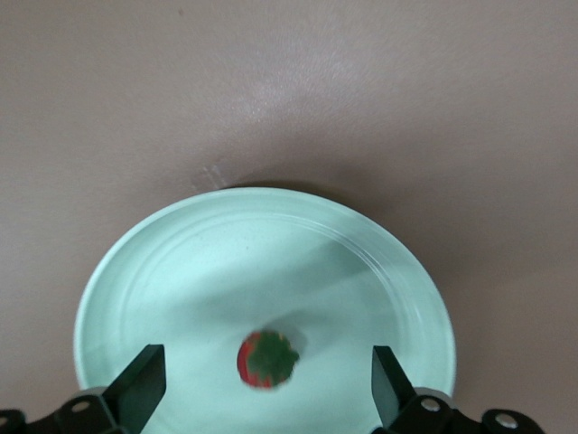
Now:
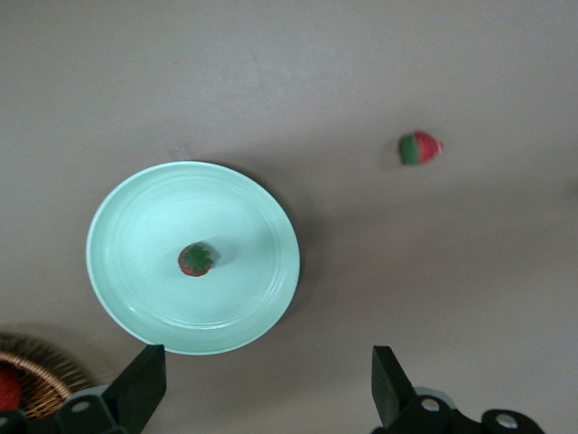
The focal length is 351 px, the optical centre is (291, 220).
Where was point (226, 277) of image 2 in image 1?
[317, 372]
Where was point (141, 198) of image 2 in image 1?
[157, 263]
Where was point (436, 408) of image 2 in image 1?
on the gripper
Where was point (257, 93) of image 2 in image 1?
[332, 41]
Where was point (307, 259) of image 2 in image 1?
[455, 324]
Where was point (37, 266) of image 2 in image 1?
[26, 384]
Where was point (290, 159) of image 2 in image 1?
[407, 153]
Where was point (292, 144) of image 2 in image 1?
[407, 124]
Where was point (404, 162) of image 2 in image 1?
out of view
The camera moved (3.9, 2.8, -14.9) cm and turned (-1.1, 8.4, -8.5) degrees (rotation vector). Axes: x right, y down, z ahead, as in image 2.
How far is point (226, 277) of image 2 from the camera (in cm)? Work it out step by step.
In image 1: (317, 372)
Lens distortion: small
Corrected for the turn = (317, 372) rotated by (1.1, -8.4, 8.5) degrees = (243, 363)
Parallax in y = 363 - 277 = 86 px
Pixels from centre = 363 - 220 = 143 px
Depth = (focal length * move down - pixels from centre * move ahead) / parallax = (351 * 2.8 - 143 * (-14.9)) / 86 = (982.8 - (-2130.7)) / 86 = 3113.5 / 86 = 36.2 cm
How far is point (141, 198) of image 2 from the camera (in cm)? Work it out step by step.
In image 1: (157, 263)
Lens distortion: small
Corrected for the turn = (157, 263) rotated by (1.1, -8.4, 8.5) degrees = (90, 233)
Parallax in x = 90 - 141 = -51 px
Pixels from centre = 90 - 291 = -201 px
Depth = (focal length * move right - pixels from centre * move ahead) / parallax = (351 * 3.9 - (-201) * (-14.9)) / (-51) = (1368.9 - 2994.9) / (-51) = -1626 / (-51) = 31.9 cm
